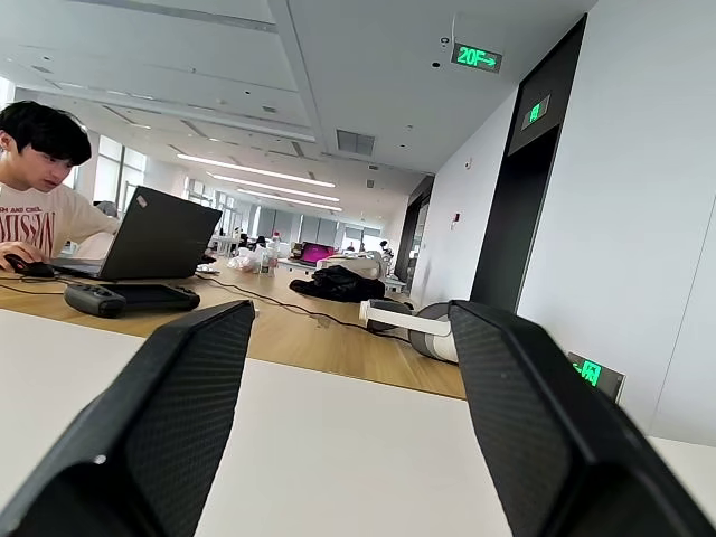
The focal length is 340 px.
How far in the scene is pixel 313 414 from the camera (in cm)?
33.3

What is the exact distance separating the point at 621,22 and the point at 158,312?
6.999 feet

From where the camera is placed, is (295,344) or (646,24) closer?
(295,344)

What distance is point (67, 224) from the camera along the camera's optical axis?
98.4 centimetres

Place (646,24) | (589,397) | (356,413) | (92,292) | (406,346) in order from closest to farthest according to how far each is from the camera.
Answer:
1. (589,397)
2. (356,413)
3. (92,292)
4. (406,346)
5. (646,24)

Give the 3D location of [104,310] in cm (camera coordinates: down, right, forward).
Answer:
(3.1, -37.6, 51.1)

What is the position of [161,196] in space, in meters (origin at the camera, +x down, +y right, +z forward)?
(-0.215, -0.446, 0.786)

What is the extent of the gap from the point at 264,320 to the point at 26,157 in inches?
30.16

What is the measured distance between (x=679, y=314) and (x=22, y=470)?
4.627 ft

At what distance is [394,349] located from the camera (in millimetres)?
638

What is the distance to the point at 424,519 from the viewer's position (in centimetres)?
22.3

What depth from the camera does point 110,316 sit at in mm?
522

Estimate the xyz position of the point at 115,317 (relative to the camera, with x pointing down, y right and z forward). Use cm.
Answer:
(4.3, -37.1, 52.8)

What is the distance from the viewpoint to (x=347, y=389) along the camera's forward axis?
0.405 metres

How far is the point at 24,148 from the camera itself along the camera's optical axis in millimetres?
829

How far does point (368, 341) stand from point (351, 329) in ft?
0.300

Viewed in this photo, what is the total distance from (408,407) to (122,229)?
0.728 meters

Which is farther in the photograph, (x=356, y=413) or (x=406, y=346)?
(x=406, y=346)

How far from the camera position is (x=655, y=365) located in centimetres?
105.0

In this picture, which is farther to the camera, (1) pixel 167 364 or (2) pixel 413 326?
(2) pixel 413 326

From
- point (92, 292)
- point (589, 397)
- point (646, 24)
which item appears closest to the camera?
point (589, 397)

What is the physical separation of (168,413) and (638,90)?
1.885 meters

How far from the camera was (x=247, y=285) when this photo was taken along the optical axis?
1.065 meters
